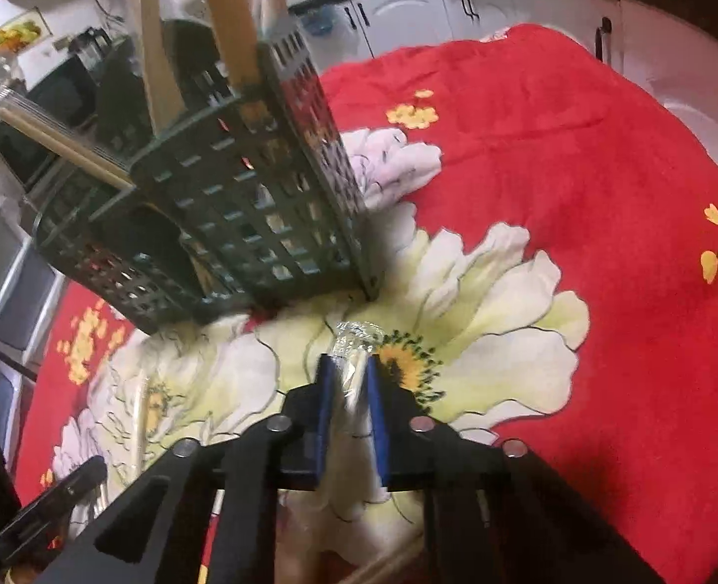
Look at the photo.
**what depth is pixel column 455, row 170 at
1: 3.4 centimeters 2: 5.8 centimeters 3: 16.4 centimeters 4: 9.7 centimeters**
3

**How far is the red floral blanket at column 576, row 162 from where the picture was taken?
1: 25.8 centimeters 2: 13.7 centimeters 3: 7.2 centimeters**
2

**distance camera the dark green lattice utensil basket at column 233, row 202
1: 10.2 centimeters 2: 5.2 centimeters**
1

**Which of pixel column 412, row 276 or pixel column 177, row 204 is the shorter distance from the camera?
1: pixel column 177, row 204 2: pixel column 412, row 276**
1

